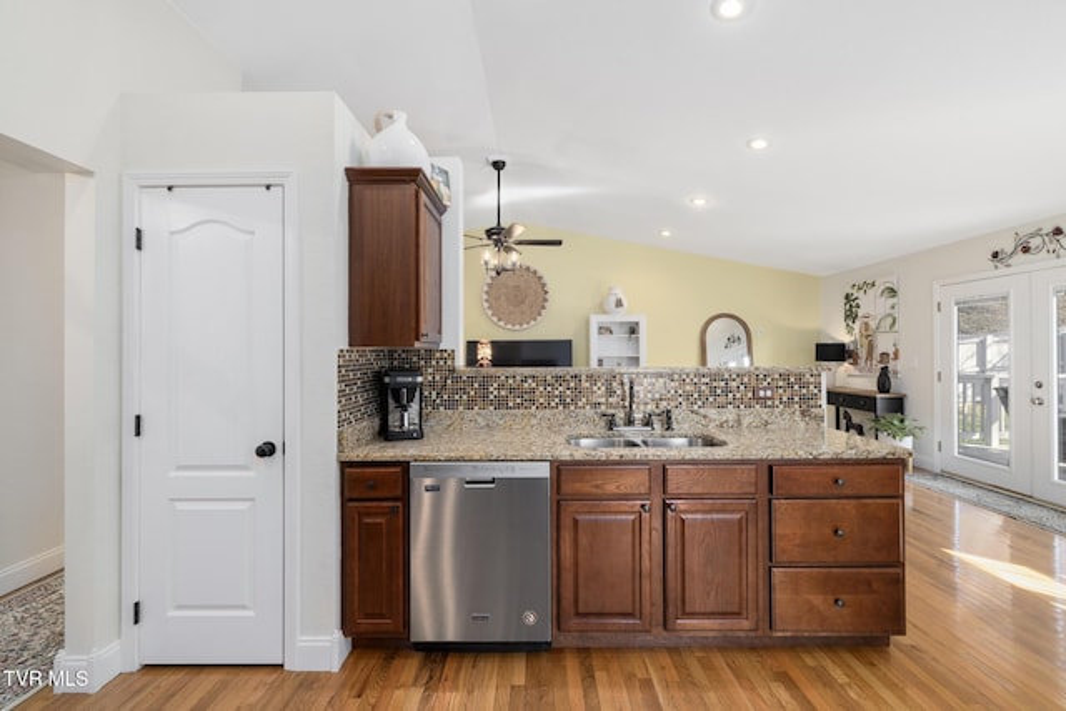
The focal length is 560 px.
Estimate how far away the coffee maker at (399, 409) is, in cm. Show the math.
Edges: (401, 369), (402, 440)
True span: about 34.4 cm
Apparent span = sqrt((402 - 401)^2 + (440 - 369)^2) = 71 px
Distance from the camera = focal length * true span / apparent span = 560 * 34.4 / 71 = 271.3 cm
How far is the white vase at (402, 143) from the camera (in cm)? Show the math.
Edges: (365, 162), (431, 162)
True span: about 28.9 cm
Apparent span = 431 - 365 = 66 px
Distance from the camera = focal length * true span / apparent span = 560 * 28.9 / 66 = 245.2 cm
